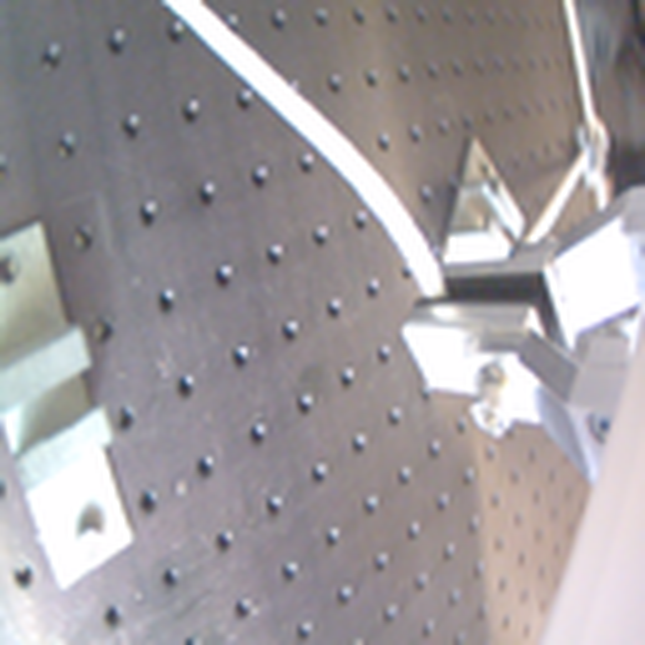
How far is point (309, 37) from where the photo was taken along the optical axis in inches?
9.29

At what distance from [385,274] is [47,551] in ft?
0.59

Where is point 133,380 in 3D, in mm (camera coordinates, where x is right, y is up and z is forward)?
(-67, -14, 185)

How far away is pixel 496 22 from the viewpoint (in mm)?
335

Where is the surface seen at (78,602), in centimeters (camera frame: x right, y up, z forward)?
(-8.6, -7.3, 16.9)

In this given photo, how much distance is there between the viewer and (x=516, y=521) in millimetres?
340

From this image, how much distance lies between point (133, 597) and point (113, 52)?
151mm

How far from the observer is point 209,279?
0.20 metres

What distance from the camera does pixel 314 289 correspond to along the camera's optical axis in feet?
0.77

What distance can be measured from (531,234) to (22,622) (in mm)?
340

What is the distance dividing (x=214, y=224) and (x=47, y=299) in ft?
0.23

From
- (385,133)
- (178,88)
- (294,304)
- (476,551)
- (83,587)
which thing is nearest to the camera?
(83,587)

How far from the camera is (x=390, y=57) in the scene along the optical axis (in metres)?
0.27

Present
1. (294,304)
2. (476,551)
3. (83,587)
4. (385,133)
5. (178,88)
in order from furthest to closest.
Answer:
(476,551) → (385,133) → (294,304) → (178,88) → (83,587)

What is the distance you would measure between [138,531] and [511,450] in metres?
0.24

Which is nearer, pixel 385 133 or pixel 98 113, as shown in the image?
pixel 98 113

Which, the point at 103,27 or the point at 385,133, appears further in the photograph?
the point at 385,133

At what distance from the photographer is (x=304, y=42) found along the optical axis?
234mm

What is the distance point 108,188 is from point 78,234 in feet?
0.05

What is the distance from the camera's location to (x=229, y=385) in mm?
209

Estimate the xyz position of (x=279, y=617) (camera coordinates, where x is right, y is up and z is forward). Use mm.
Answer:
(-17, -95, 221)

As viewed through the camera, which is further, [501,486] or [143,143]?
[501,486]

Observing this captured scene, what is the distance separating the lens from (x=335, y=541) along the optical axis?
242 mm
